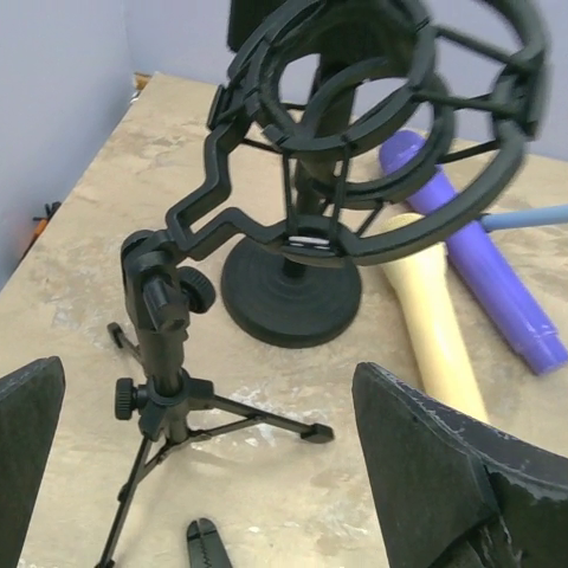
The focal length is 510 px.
Is a rightward sweep from the image centre the one that risks meeting the purple microphone?
Yes
Which direction in the camera image, right or left, would you advise sending the gripper so it ends up farther from the purple microphone?
Left
